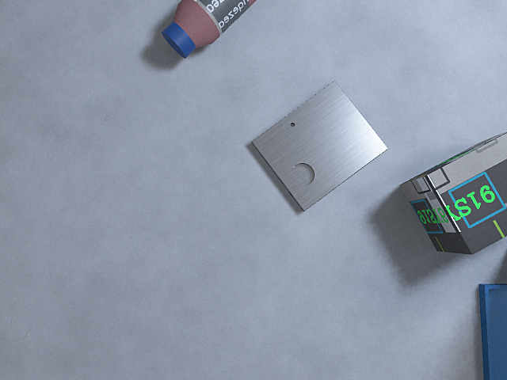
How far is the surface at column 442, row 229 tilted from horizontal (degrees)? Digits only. 90
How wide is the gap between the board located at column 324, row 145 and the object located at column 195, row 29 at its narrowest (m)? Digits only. 0.093
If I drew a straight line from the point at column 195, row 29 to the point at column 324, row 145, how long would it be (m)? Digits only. 0.152
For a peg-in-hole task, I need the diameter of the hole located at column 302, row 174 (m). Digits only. 0.022
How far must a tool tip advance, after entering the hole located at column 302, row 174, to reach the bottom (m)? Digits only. 0.005
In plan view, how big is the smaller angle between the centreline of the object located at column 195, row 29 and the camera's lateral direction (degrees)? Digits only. 46
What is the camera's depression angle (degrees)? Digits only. 84
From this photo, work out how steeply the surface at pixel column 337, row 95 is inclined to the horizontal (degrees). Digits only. 0
